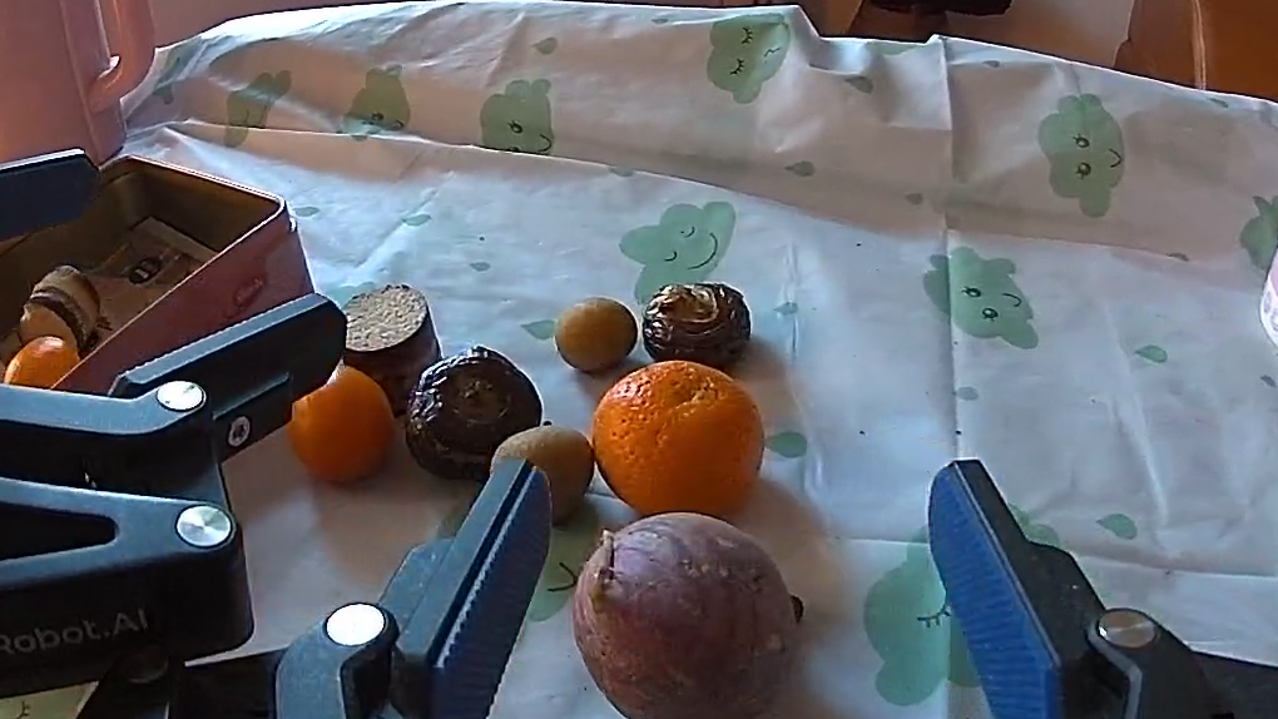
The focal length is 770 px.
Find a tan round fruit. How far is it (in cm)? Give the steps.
Location: (570, 446)
Opposite edges: (519, 432), (585, 494)
Size in pixels = sqrt((585 - 519)^2 + (494 - 432)^2) = 91 px
True size ≈ 2.4 cm
Depth = focal length * true size / size in pixels = 770 * 2.4 / 91 = 20.3 cm
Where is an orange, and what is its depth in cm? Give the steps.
Location: (674, 435)
Opposite edges: (591, 436), (763, 439)
Size in pixels = sqrt((763 - 591)^2 + (439 - 436)^2) = 172 px
True size ≈ 4.5 cm
Depth = focal length * true size / size in pixels = 770 * 4.5 / 172 = 20.1 cm
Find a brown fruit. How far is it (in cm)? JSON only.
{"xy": [680, 610], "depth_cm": 13.4}
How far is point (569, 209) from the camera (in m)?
0.339
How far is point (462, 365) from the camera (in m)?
0.216
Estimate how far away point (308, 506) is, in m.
0.194
